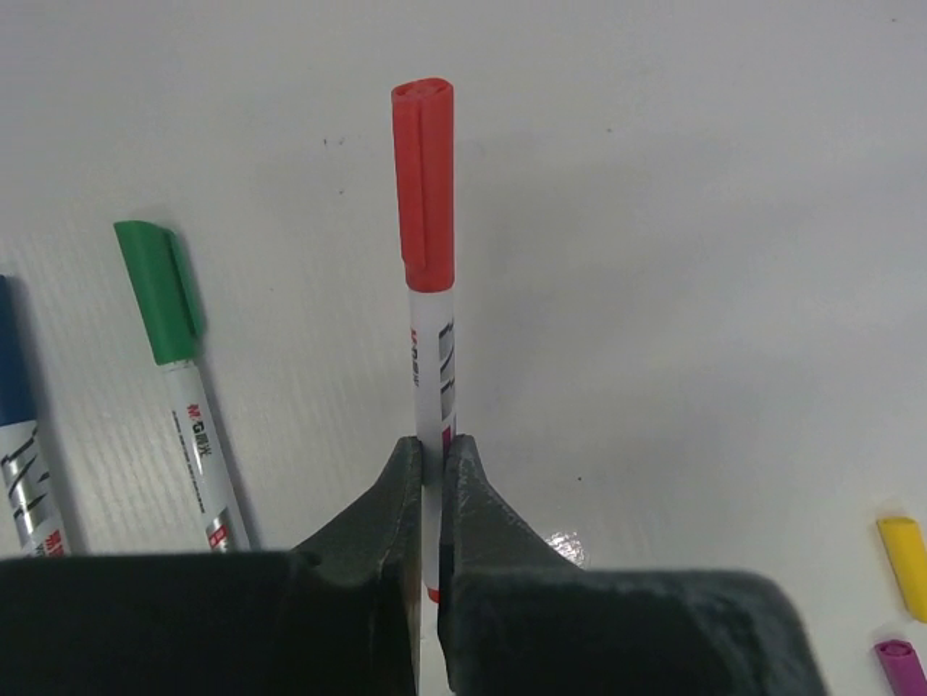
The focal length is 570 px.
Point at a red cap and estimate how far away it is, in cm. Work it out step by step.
Location: (423, 102)
Edge pixels: (422, 80), (423, 292)
Size in the image = sqrt((423 - 422)^2 + (292 - 80)^2) = 212 px
Physical size: about 4.1 cm
Depth = focal length * physical size / size in the image = 570 * 4.1 / 212 = 11.0 cm
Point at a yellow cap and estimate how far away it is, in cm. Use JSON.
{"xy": [900, 532], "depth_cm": 21.0}
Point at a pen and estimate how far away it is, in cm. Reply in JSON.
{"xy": [152, 253], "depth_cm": 15.8}
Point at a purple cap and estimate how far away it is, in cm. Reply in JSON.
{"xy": [900, 660], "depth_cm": 20.9}
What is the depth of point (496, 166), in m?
0.188
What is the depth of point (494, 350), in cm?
18.8
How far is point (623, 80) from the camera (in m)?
0.198
